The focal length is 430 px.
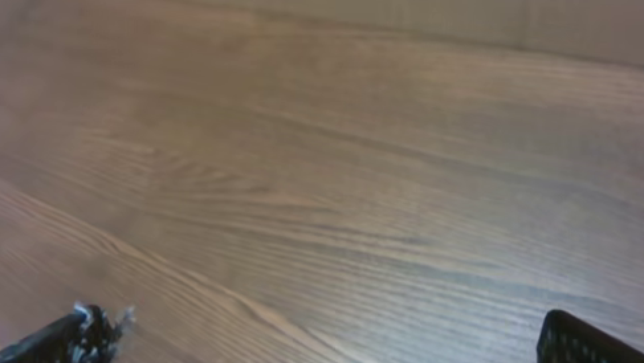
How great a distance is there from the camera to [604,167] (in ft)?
1.32

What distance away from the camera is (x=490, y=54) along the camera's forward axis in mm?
492

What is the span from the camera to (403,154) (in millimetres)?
467

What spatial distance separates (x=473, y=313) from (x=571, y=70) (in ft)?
0.93

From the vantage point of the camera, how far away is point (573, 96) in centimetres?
44.2

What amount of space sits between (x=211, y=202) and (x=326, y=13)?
295mm

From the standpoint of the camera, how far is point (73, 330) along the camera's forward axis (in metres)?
0.08

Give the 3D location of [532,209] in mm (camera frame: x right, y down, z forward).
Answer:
(200, 27, 404)

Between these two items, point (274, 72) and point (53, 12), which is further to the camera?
point (53, 12)

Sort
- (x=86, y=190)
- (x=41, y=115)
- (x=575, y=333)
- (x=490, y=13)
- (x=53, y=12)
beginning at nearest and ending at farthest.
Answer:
(x=575, y=333) → (x=490, y=13) → (x=86, y=190) → (x=41, y=115) → (x=53, y=12)

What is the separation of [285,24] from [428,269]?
39.8 centimetres

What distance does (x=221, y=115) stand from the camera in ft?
1.85

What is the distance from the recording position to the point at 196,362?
42.9cm

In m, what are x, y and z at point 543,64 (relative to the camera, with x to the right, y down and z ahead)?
(0.247, -0.130, 0.467)

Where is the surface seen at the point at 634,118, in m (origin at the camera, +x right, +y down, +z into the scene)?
(0.309, -0.062, 0.414)

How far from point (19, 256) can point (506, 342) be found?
0.58 metres

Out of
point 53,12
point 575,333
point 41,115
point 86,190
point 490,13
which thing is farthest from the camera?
point 53,12

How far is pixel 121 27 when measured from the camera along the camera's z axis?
2.350 feet

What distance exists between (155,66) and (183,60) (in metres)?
0.05

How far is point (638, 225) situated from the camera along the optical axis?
371 millimetres

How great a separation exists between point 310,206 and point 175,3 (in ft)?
1.50

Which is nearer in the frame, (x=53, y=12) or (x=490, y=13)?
(x=490, y=13)
